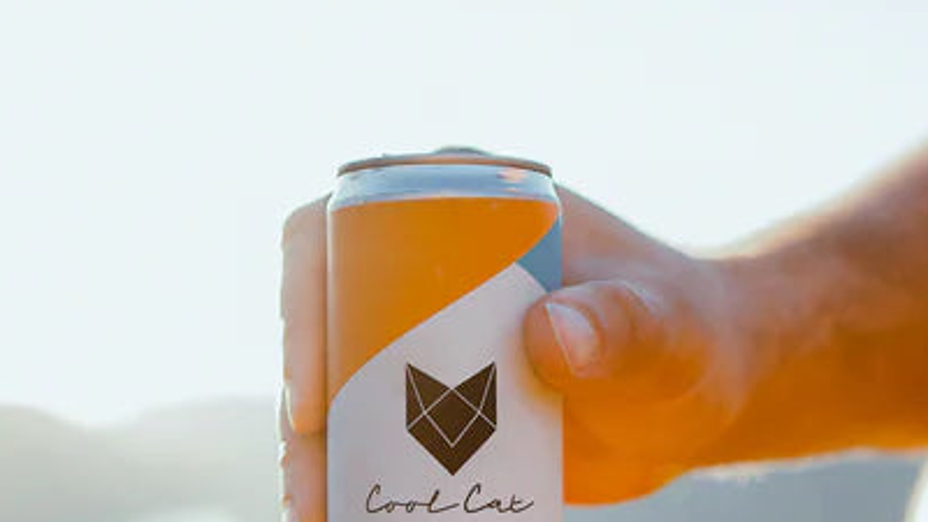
Compute the depth of the can of wine spritzer at (444, 486) in camera coordinates.
From the lens, the can of wine spritzer at (444, 486) is about 0.756 m away.
Can you estimate how far the can of wine spritzer at (444, 486) is from the can lid at (444, 156)?
The can lid at (444, 156) and the can of wine spritzer at (444, 486) are 0.089 m apart.
Depth estimate for the can lid, please.
The can lid has a depth from the camera of 0.767 m.
Q: distance between the spot at pixel (783, 374) and the spot at pixel (516, 274)?
In the real scene, the spot at pixel (783, 374) and the spot at pixel (516, 274) are separated by 0.110 m, point to point.
Estimate the camera's range to the spot at pixel (516, 274).
The camera is separated from the spot at pixel (516, 274) by 0.760 m.
Can you tell how far the spot at pixel (783, 374) is from the camera?
The spot at pixel (783, 374) is at a depth of 0.834 m.
